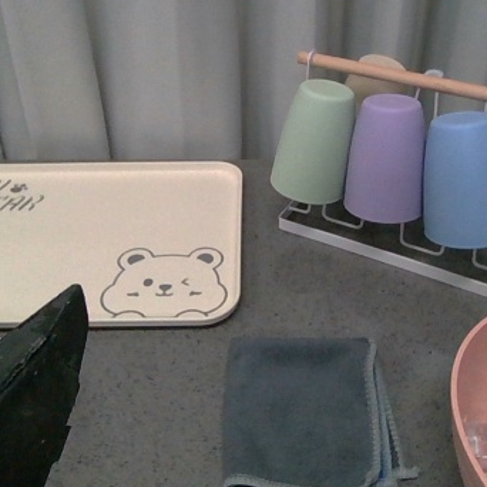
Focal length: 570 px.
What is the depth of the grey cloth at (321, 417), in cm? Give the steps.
Real size ≈ 12.4 cm
Edge pixels: (222, 417), (392, 417)
Apparent size = 392 - 222 = 170 px
Depth = focal length × real size / apparent size = 570 × 12.4 / 170 = 41.6 cm
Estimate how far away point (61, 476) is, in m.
0.381
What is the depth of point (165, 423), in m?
0.416
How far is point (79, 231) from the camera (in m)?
0.628
